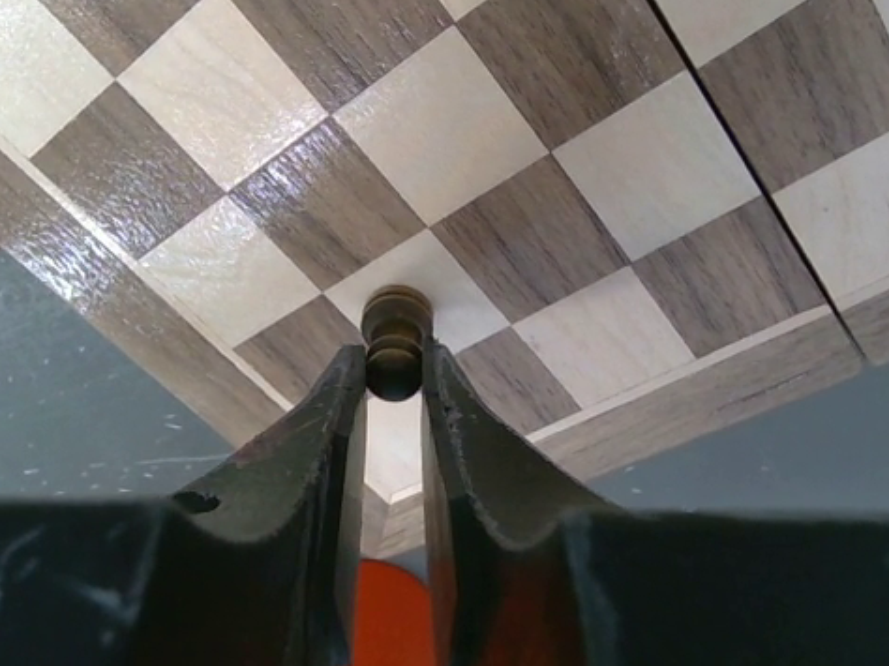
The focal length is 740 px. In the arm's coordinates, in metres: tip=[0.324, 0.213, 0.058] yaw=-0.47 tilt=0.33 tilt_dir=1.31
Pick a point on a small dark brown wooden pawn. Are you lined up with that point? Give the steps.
Small dark brown wooden pawn: at (394, 316)
Going straight down, the gripper lands at: (395, 357)
Offset right in the picture ≈ 0.000 m
Offset up in the picture ≈ 0.003 m
Picture right, in the arm's axes = (cos(yaw), sin(yaw)) = (cos(-0.47), sin(-0.47)) = (0.892, -0.453)
Picture up, in the arm's axes = (-sin(yaw), cos(yaw)) = (0.453, 0.892)
Move = offset right × picture right + offset up × picture up = 0.000 × (0.892, -0.453) + 0.003 × (0.453, 0.892) = (0.001, 0.003) m
New position = tip + move = (0.324, 0.213) + (0.001, 0.003) = (0.325, 0.216) m
Distance to move = √(0.001² + 0.003²) = 0.003 m
Lined up (within 0.02 m)? 0.003 < 0.02, so yes
